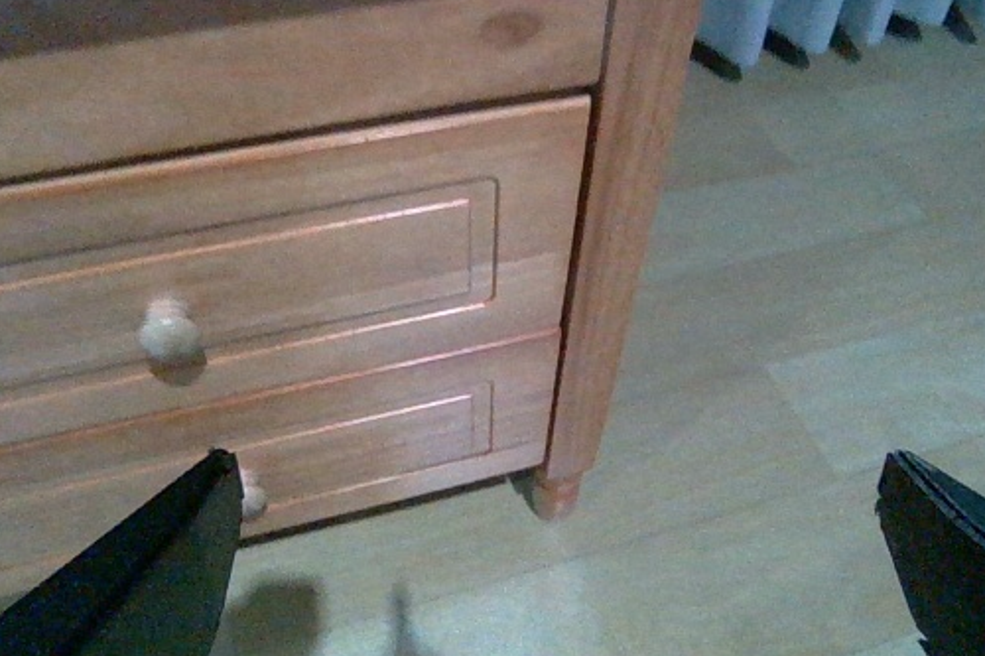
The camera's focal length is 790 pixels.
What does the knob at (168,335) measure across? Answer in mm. 23 mm.
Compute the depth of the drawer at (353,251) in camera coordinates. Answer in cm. 33.5 cm.
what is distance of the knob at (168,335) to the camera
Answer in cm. 32.7 cm.
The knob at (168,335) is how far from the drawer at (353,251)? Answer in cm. 8.5 cm.
